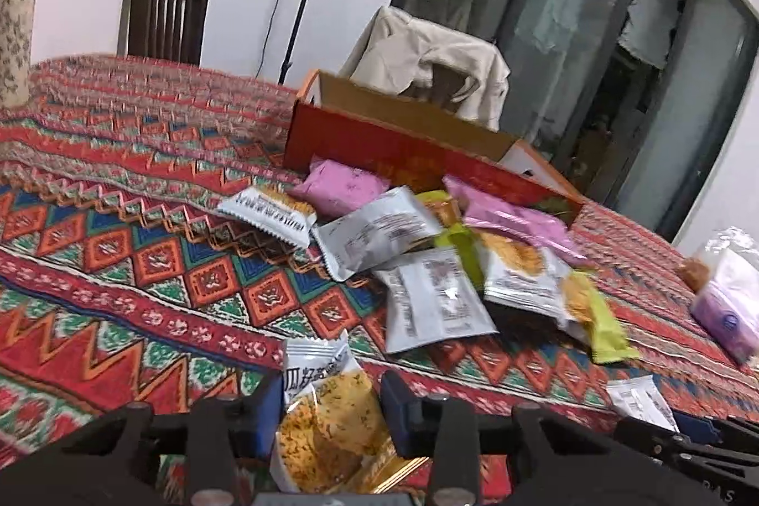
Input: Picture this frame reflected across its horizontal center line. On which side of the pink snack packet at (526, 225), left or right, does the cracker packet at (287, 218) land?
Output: left
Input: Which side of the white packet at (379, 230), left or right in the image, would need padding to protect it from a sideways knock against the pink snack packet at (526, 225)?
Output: right
